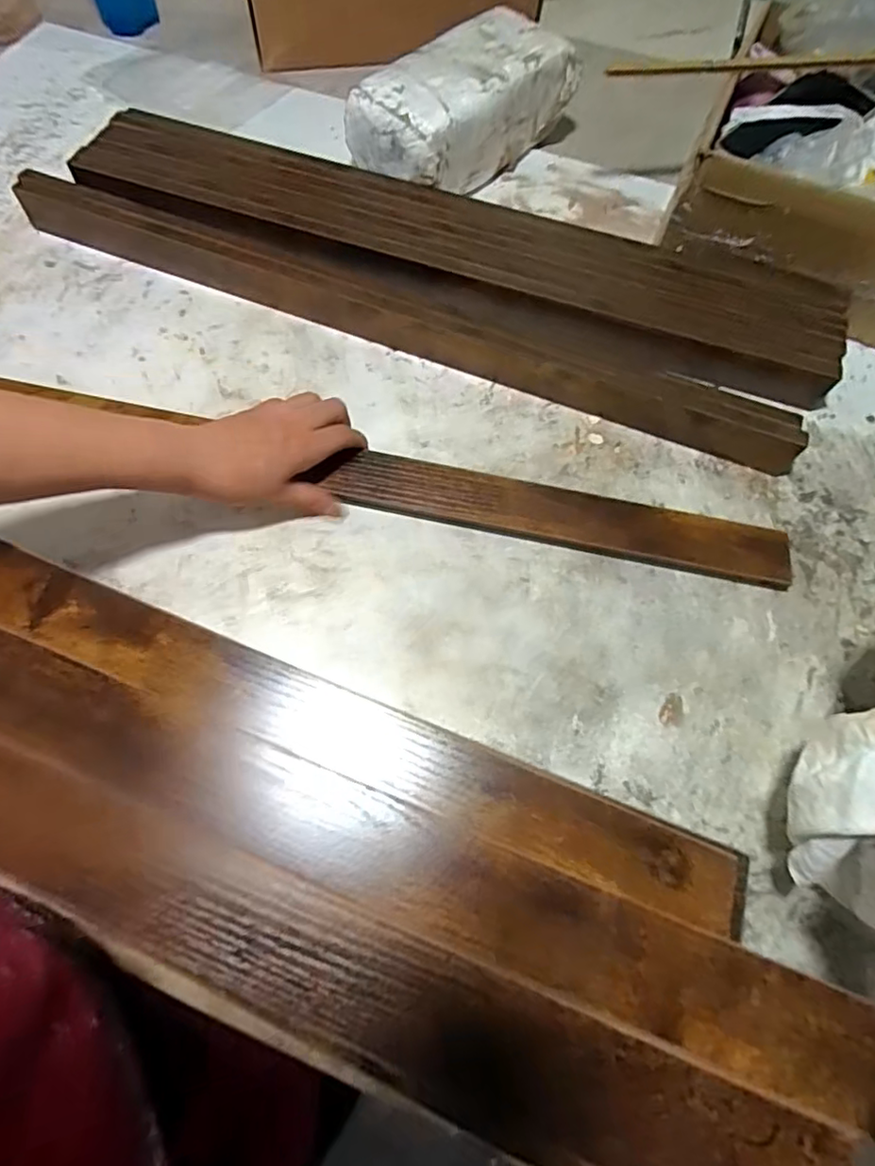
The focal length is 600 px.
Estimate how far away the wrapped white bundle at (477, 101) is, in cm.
63.1
